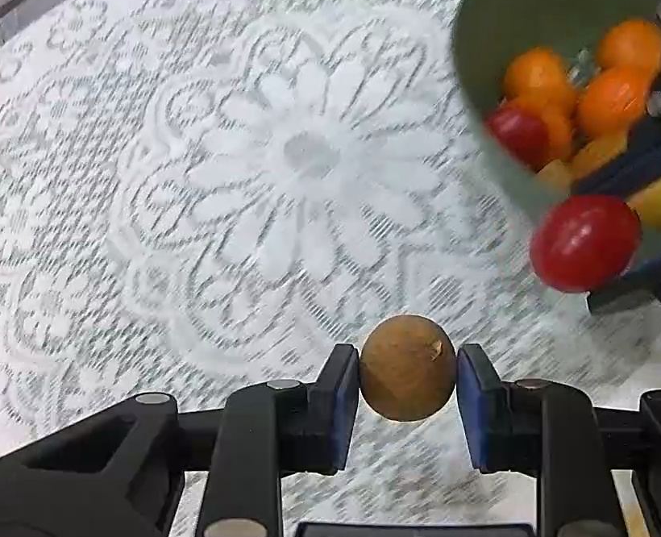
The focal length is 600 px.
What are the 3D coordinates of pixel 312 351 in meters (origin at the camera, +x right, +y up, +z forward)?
(-0.009, -0.040, 0.289)

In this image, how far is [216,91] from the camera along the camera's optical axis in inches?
14.69

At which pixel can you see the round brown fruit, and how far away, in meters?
(409, 378), 0.148 meters

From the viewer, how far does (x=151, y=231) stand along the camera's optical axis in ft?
1.105

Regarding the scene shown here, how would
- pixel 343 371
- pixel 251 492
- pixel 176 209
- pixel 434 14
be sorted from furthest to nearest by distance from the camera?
pixel 434 14
pixel 176 209
pixel 343 371
pixel 251 492

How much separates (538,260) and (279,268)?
171mm

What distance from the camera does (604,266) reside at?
155 millimetres

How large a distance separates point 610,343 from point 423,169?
13.6cm

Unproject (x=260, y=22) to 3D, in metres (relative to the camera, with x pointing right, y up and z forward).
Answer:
(-0.053, 0.171, 0.398)

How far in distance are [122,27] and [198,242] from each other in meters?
0.220

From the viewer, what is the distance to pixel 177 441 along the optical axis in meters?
0.102

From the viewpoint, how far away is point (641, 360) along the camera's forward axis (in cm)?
25.4

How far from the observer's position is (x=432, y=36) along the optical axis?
0.363m

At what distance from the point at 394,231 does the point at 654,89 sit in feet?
0.591

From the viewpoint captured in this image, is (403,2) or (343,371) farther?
(403,2)

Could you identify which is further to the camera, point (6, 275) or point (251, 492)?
point (6, 275)

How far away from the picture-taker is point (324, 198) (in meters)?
0.323

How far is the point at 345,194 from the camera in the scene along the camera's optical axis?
322 millimetres

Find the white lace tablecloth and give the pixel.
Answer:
(170, 131)

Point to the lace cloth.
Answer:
(106,179)
